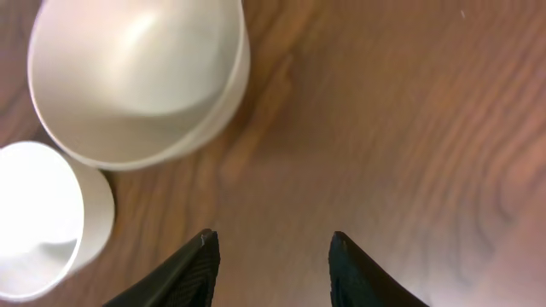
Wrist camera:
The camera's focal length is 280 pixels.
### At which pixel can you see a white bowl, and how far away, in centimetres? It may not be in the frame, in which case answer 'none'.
(x=43, y=223), 26.2 centimeters

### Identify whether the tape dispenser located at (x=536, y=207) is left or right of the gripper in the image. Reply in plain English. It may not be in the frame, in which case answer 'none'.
none

